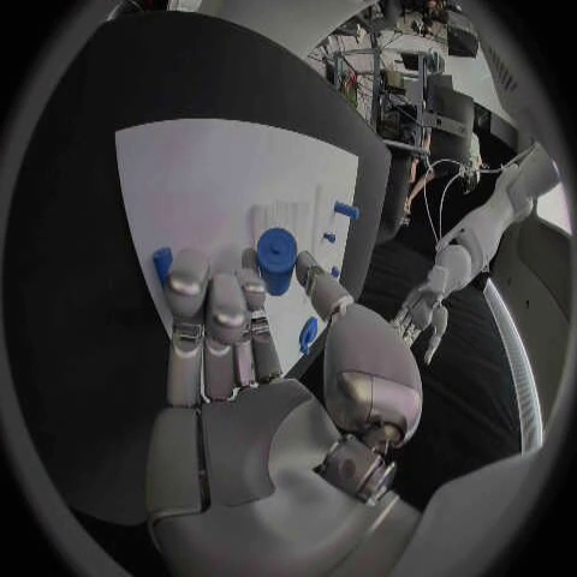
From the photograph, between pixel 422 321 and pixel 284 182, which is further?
pixel 422 321

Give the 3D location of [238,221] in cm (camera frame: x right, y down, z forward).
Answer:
(-4.3, -5.0, 14.6)

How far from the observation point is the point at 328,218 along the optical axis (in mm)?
260

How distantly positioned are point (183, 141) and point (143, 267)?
8.0cm

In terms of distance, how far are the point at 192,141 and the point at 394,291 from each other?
1783mm

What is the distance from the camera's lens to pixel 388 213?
1.16 m

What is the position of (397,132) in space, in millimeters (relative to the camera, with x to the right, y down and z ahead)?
(840, -918, 812)

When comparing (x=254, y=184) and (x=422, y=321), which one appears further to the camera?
(x=422, y=321)

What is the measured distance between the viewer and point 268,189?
0.517 feet

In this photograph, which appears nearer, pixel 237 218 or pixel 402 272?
pixel 237 218

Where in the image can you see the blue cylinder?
(278, 257)

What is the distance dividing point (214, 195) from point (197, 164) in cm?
2.6

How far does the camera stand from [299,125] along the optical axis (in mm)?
156

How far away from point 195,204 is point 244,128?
0.07m

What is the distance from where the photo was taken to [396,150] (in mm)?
923

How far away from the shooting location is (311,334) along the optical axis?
36.0 cm

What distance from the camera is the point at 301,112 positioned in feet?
0.49

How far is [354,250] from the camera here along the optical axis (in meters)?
0.45
